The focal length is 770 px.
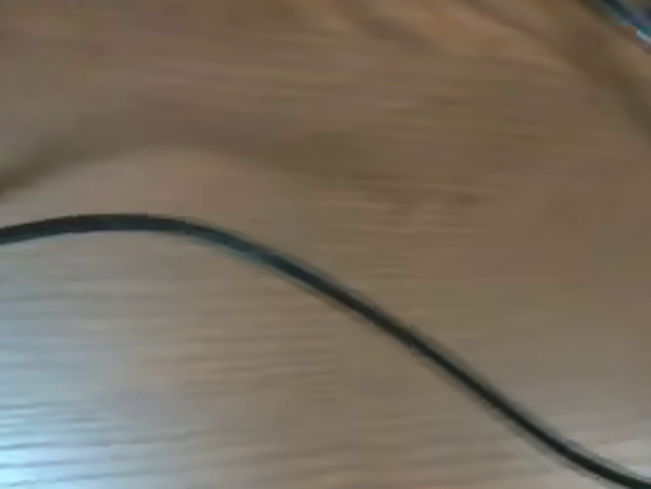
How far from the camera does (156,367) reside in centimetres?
22.7

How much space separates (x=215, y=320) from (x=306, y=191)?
4.9cm

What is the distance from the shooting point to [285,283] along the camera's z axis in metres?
0.244

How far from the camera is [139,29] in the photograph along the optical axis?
0.208 metres

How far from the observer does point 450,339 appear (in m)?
0.283

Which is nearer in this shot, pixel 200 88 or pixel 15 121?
pixel 15 121

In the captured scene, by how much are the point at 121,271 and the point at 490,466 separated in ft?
0.576

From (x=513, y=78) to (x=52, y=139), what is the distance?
0.159 meters

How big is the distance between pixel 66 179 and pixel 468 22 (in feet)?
0.464

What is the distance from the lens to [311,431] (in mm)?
259

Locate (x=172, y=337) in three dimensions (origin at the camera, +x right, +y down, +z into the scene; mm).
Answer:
(-46, 28, 228)

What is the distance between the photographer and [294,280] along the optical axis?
0.245m

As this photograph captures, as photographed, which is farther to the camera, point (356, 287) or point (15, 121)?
point (356, 287)

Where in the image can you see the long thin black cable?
(130, 226)

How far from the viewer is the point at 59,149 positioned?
0.666 ft

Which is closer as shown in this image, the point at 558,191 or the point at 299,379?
the point at 299,379

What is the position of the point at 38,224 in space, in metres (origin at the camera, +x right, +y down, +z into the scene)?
(-0.075, -0.005, 0.203)

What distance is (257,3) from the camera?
22.3 cm
